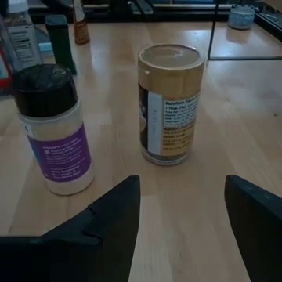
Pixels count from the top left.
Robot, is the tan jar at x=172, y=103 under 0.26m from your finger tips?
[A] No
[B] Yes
[B]
